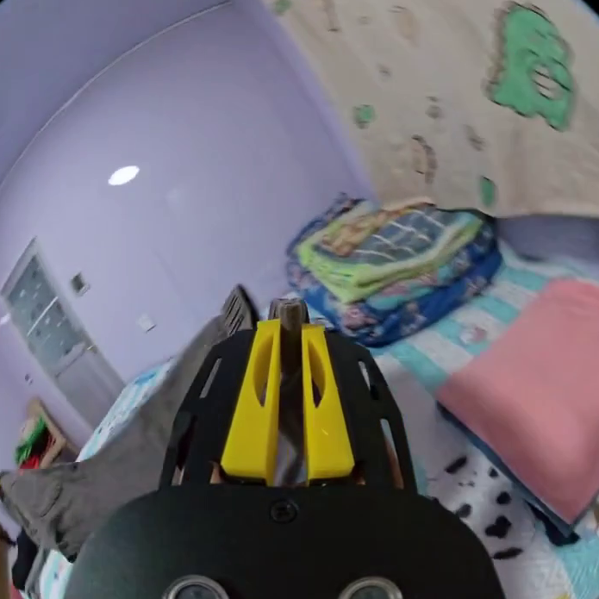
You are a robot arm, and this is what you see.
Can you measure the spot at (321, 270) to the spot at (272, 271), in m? Around 0.73 m
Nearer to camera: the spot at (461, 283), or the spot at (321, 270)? The spot at (461, 283)
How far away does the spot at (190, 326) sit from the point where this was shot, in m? Around 1.72 m
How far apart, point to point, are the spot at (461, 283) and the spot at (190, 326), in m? Around 1.71 m
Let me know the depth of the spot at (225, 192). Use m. Around 1.54 m
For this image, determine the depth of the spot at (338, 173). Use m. Around 1.64 m
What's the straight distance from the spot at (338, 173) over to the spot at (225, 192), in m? Around 0.80 m
